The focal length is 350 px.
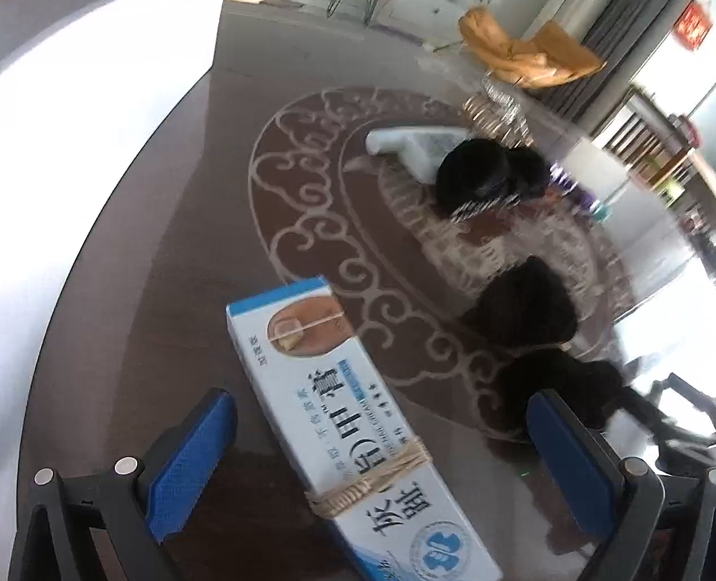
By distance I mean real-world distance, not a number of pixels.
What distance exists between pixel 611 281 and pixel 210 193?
1.091ft

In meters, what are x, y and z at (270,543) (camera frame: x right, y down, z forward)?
(-0.033, 0.091, 0.098)

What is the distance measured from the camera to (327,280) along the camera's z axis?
0.535 feet

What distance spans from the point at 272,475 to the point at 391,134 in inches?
8.80

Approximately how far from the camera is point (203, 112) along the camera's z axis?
0.654 feet

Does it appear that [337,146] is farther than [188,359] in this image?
Yes

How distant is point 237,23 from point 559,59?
2234 mm

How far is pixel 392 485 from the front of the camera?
0.324 ft

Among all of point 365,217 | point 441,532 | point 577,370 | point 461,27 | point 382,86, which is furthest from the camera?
point 461,27

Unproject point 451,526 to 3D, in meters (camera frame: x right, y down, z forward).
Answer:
(0.031, 0.081, 0.095)

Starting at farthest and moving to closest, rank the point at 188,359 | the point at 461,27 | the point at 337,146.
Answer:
the point at 461,27 > the point at 337,146 > the point at 188,359

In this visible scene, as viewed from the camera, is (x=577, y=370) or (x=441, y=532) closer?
(x=441, y=532)

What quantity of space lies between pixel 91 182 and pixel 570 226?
0.36 m

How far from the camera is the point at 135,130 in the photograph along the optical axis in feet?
0.49

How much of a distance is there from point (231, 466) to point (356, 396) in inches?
2.14

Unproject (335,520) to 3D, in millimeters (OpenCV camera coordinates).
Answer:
(-8, 70, 89)

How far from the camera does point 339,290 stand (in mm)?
162

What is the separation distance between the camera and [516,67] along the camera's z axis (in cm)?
139.6

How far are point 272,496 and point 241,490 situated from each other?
1.2 centimetres

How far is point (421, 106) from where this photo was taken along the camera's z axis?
0.30m

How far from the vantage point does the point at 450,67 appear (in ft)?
1.35

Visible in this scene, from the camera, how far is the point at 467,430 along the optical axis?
0.14m

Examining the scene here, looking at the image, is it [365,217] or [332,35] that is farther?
[332,35]
